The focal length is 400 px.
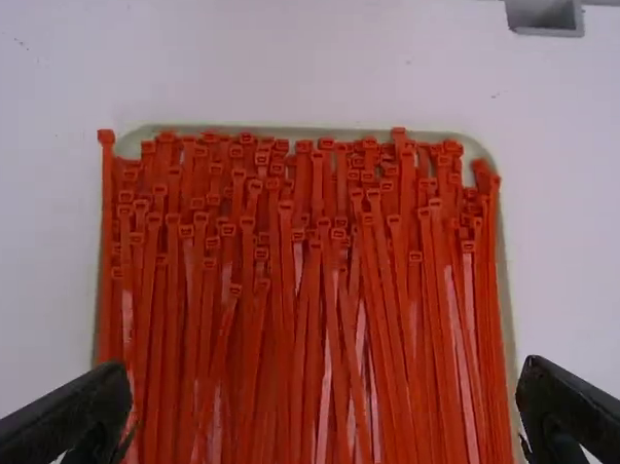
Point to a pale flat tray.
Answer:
[483, 152]

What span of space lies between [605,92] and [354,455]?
0.33m

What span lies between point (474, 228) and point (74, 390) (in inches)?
9.54

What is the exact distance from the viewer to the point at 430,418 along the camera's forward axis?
241mm

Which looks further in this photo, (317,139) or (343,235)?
(317,139)

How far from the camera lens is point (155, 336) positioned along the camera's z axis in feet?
0.78

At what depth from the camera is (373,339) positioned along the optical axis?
24.4cm

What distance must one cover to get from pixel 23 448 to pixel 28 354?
21.7 cm

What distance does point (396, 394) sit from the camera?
0.787 ft

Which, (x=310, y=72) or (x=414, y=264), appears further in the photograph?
(x=310, y=72)

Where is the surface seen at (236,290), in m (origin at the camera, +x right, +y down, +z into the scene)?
(-0.044, 0.035, 0.245)

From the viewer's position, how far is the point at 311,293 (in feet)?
0.81

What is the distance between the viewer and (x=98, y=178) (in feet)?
0.86

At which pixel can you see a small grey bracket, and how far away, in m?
[543, 15], 0.332 m

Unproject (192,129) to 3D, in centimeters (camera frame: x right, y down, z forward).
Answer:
(-7.7, -6.7, 26.7)

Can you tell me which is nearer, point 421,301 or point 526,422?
point 526,422

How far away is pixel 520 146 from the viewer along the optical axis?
11.65 inches

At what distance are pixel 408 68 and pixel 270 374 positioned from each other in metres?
0.24

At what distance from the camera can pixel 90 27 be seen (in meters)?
0.29
